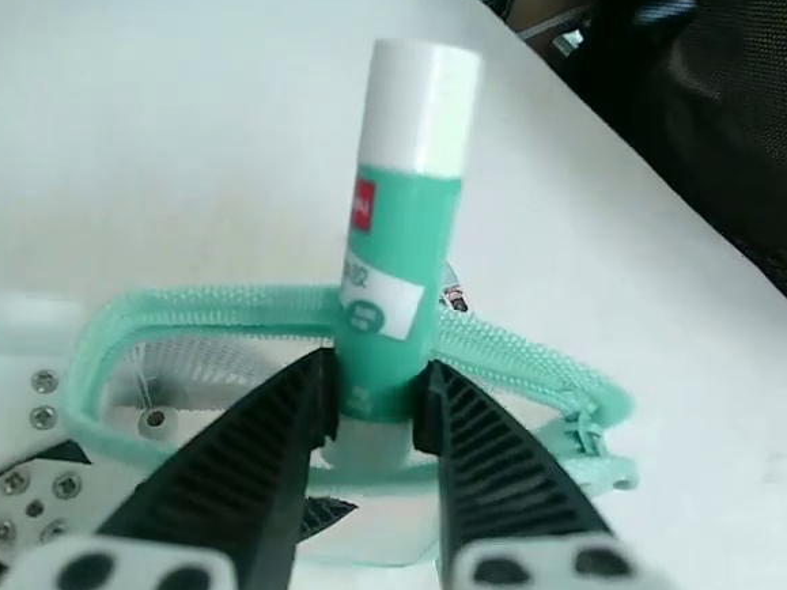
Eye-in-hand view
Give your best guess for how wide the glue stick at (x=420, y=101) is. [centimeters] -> 2.0 cm.
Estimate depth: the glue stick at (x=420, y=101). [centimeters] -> 11.5 cm.
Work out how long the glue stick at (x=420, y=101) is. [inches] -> 3.7 in.
